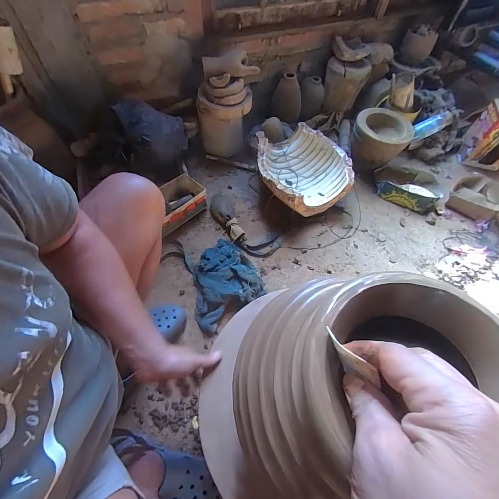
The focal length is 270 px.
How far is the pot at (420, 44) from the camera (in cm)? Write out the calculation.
Edges: (428, 24), (405, 64)
Real span ≈ 20.8 cm
Apparent span = √((428 − 405)² + (64 − 24)²) = 46 px
Depth = focal length × real span ÷ apparent span = 270 × 20.8 ÷ 46 = 122.1 cm
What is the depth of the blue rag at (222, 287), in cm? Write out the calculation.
Edges: (196, 322), (258, 272)
Real span ≈ 25.4 cm
Apparent span = √((258 − 196)² + (322 − 272)²) = 80 px
Depth = focal length × real span ÷ apparent span = 270 × 25.4 ÷ 80 = 85.7 cm
